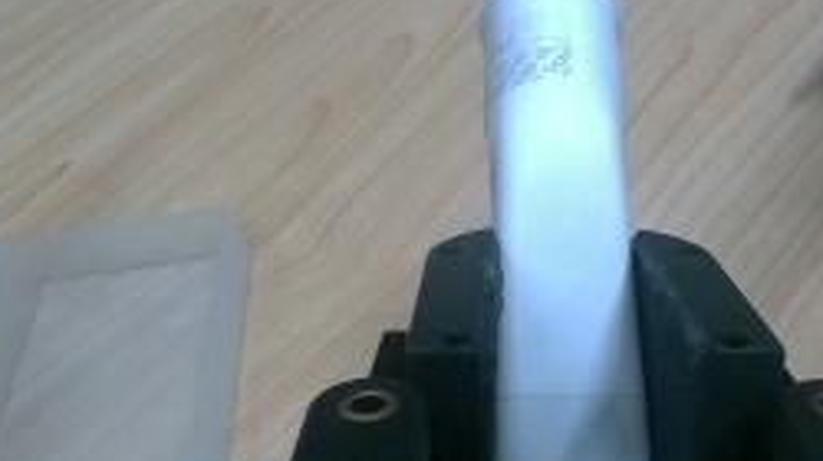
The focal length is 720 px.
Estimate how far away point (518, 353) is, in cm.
9.4
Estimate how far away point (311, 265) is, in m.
0.217
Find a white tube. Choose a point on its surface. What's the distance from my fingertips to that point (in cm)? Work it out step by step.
Where the fingertips would meet: pixel (558, 318), depth ~ 11.4 cm
White tube: pixel (571, 419), depth ~ 9.1 cm
Ahead = object depth - fingertip depth = 9.1 - 11.4 = -2.3 cm
Right of the fingertips ~ 0.0 cm
Down from the fingertips ~ 1.1 cm
Distance = sqrt(ahead**2 + right**2 + down**2) = sqrt((-2.3)**2 + 0.0**2 + 1.1**2) = 2.5 cm
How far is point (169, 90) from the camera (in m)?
0.271
